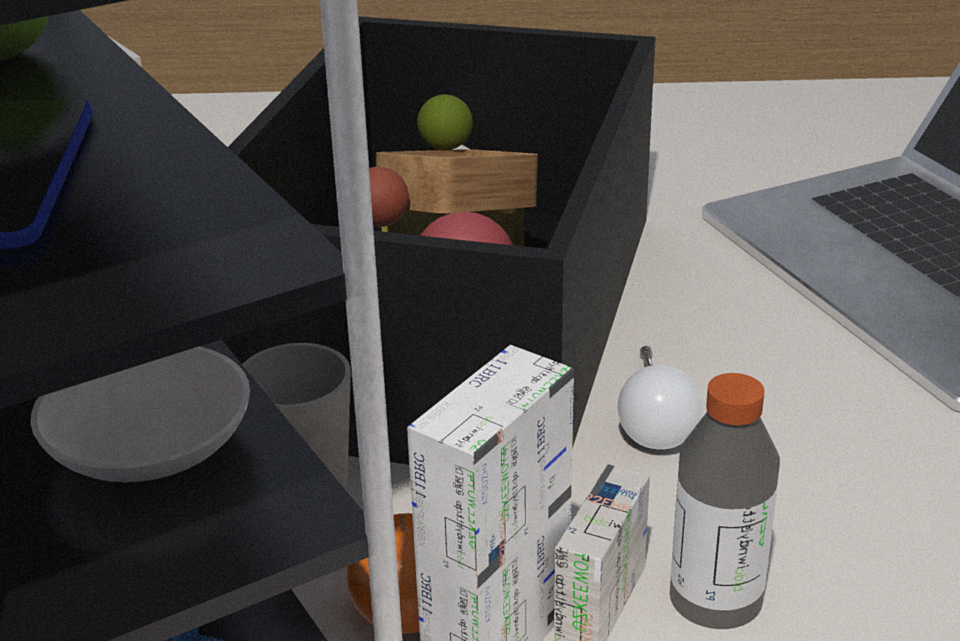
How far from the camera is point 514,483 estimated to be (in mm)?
686

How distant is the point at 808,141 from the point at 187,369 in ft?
2.652

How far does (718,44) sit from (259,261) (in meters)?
3.757

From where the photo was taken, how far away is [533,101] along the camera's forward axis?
45.45 inches

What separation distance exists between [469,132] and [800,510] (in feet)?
1.262

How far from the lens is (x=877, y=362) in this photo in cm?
100.4

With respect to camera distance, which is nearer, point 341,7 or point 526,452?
point 341,7

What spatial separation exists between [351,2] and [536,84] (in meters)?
0.669

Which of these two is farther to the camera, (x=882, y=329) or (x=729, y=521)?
(x=882, y=329)

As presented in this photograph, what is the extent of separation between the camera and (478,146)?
1190 mm

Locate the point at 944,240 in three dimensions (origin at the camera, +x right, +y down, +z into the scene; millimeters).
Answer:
(389, -67, 1134)

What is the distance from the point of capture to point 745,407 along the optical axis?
0.710 meters

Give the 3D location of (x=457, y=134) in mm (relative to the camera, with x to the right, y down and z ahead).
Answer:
(-17, -141, 1034)

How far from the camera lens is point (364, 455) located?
595 millimetres

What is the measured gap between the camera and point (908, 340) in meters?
1.007

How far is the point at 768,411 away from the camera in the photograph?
955 millimetres

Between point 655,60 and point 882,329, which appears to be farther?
point 655,60
